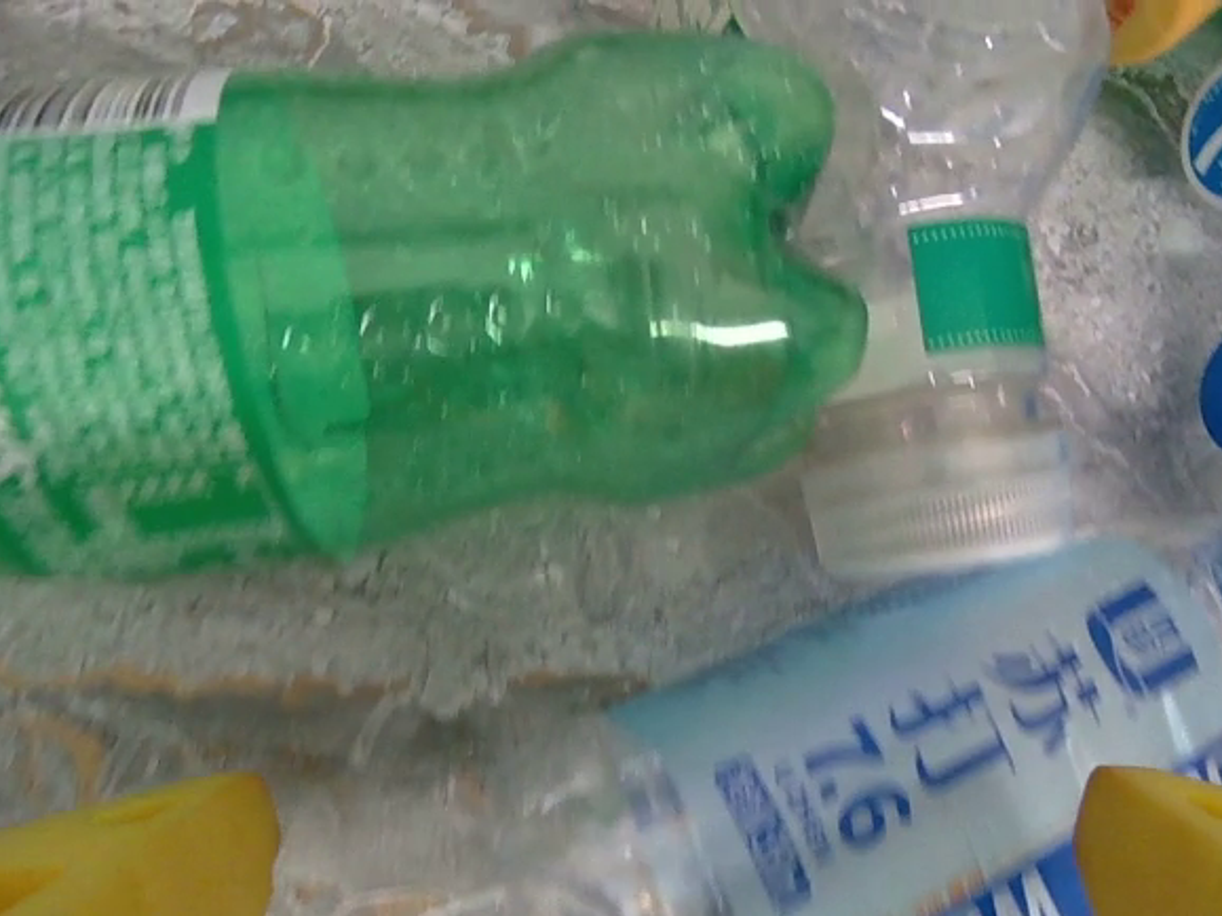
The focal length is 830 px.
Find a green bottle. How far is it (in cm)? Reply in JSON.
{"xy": [440, 317], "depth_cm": 8.7}
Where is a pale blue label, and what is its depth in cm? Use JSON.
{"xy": [925, 781], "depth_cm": 9.7}
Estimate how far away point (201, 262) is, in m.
0.08
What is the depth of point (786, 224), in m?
0.10
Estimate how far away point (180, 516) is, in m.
0.09
